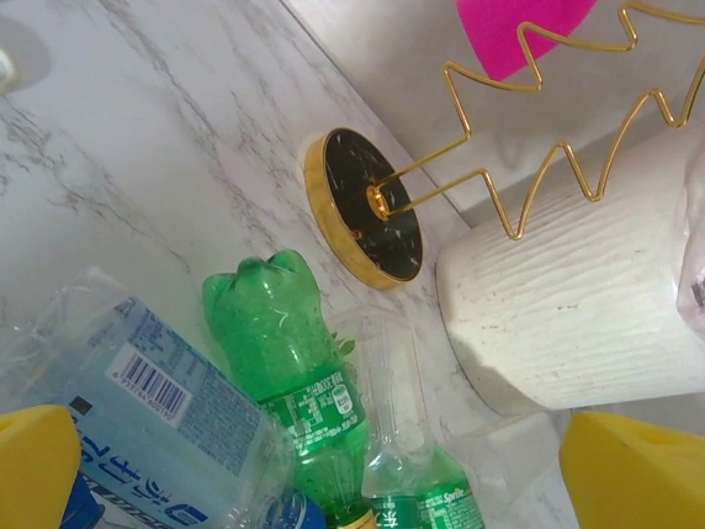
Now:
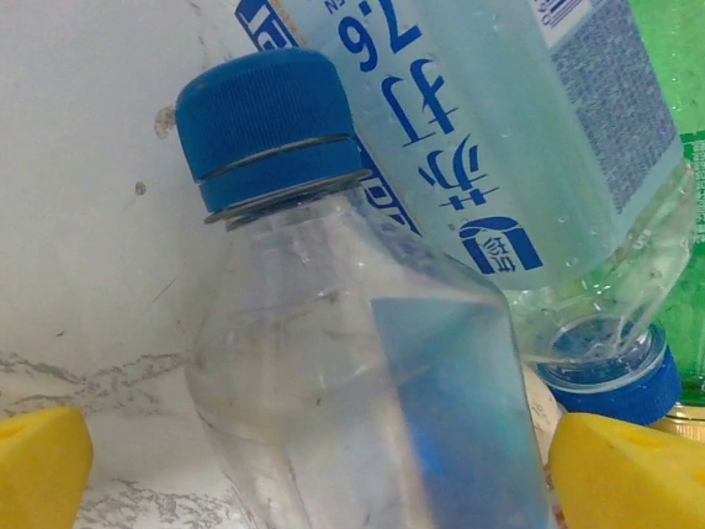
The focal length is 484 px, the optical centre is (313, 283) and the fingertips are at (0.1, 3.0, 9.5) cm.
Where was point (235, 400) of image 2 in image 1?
out of view
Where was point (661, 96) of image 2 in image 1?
[245, 406]
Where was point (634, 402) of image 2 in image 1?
out of view
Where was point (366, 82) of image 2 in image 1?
[90, 465]
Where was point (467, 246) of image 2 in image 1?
[171, 517]
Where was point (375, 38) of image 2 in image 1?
[88, 452]
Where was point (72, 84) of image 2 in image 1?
out of view
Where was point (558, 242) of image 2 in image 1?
[210, 506]
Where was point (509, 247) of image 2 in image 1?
[189, 514]
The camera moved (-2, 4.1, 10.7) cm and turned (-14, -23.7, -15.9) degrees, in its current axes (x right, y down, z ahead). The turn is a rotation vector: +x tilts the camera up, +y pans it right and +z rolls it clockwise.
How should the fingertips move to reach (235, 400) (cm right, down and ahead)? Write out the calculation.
Same point in image 1: out of view, so can't triangulate
Depth by eye ≈ 8.5 cm
Right of the camera = (x − centre x) × depth / focal length = (235 − 313) × 8.5 / 484 = -1.4 cm
Down from the camera = (y − centre y) × depth / focal length = (400 − 283) × 8.5 / 484 = 2.1 cm
From the fingertips = (right, down, depth) − fingertips = (-1.4, 2.1, 8.5) − (0.1, 3.0, 9.5) = (-1.5, -0.9, -1.0) cm
Would closing now pinch that exact spot? maybe
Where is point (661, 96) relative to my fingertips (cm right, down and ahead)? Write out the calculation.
Same point in image 1: (245, 406)
Lens distortion: small
With the camera's turn undone = (245, 406) rotated by (14, 23.7, 15.9) degrees = (432, 291)
Disparity in x = 432 − 661 = -229 px
Pixels from centre = 432 − 313 = 119 px
Depth = (focal length × move right − pixels from centre × move ahead) / disparity = (484 × (-2) − 119 × 10.7) / (-229) = (-968 − 1273.3) / (-229) = -2241.3 / (-229) = 9.8 cm
Right of the camera = (x − centre x) × depth / focal length = (661 − 313) × 9.8 / 484 = 7.0 cm
Down from the camera = (y − centre y) × depth / focal length = (96 − 283) × 9.8 / 484 = -3.8 cm
From the fingertips = (right, down, depth) − fingertips = (7.0, -3.8, 9.8) − (0.1, 3.0, 9.5) = (6.9, -6.8, 0.3) cm
Would closing now pinch that exact spot? no
